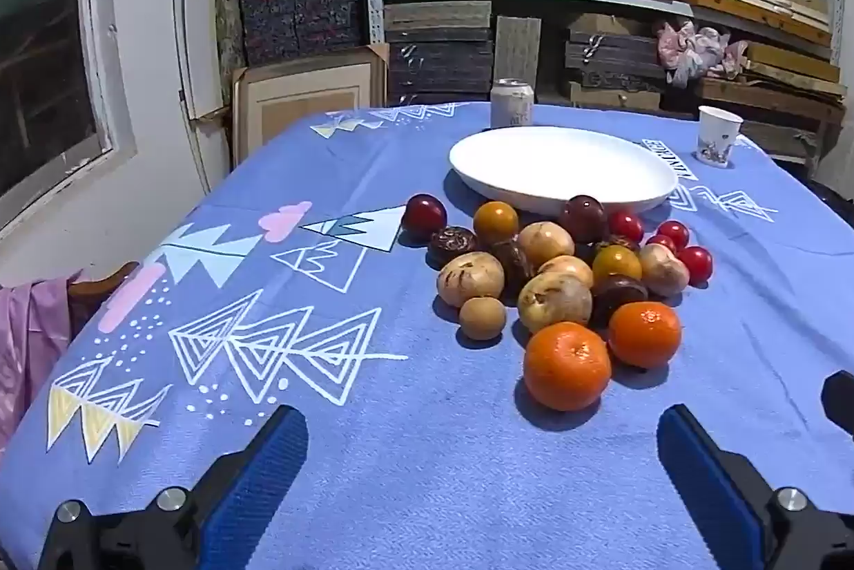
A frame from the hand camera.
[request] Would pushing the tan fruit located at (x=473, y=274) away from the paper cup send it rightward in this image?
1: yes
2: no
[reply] 2
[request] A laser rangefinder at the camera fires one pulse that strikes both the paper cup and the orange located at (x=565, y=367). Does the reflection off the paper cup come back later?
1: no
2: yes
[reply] 2
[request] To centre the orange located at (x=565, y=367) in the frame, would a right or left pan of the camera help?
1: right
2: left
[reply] 1
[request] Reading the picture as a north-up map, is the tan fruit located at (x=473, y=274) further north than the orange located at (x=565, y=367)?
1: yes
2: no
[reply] 1
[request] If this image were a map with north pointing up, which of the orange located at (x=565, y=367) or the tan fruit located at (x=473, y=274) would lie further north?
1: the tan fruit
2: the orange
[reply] 1
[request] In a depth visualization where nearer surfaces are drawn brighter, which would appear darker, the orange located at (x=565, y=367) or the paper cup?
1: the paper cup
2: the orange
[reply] 1
